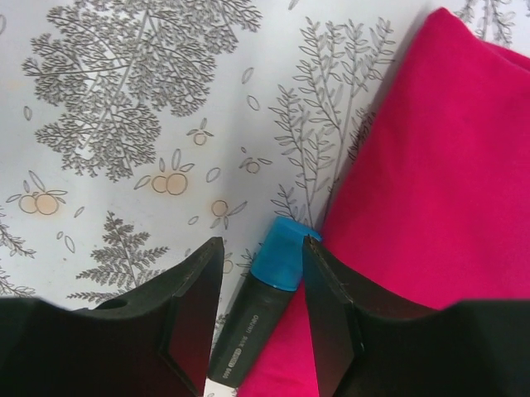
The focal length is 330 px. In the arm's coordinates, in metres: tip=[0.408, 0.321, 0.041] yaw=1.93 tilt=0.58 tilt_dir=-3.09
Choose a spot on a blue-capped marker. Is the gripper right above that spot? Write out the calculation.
Blue-capped marker: at (273, 279)
Going straight down, the gripper lands at: (254, 225)
Error right in the picture ~ 0.007 m
Error up in the picture ~ -0.022 m
Picture right, in the arm's axes = (cos(yaw), sin(yaw)) = (cos(1.93), sin(1.93)) = (-0.352, 0.936)
Picture up, in the arm's axes = (-sin(yaw), cos(yaw)) = (-0.936, -0.352)
Move = error right * picture right + error up * picture up = 0.007 * (-0.352, 0.936) + (-0.022) * (-0.936, -0.352) = (0.018, 0.014) m
New position = tip + move = (0.408, 0.321) + (0.018, 0.014) = (0.426, 0.335) m
Length of the move = sqrt(0.018**2 + 0.014**2) = 0.023 m
Lined up (within 0.02 m)? 0.023 >= 0.02, so no
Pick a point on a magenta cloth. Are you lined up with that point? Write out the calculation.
Magenta cloth: at (429, 218)
Going straight down, the gripper lands at: (254, 225)
Error right in the picture ~ 0.083 m
Error up in the picture ~ 0.007 m
Picture right, in the arm's axes = (cos(yaw), sin(yaw)) = (cos(1.93), sin(1.93)) = (-0.352, 0.936)
Picture up, in the arm's axes = (-sin(yaw), cos(yaw)) = (-0.936, -0.352)
Move = error right * picture right + error up * picture up = 0.083 * (-0.352, 0.936) + 0.007 * (-0.936, -0.352) = (-0.036, 0.075) m
New position = tip + move = (0.408, 0.321) + (-0.036, 0.075) = (0.372, 0.396) m
Length of the move = sqrt((-0.036)**2 + 0.075**2) = 0.083 m
Lined up (within 0.02 m)? 0.083 >= 0.02, so no
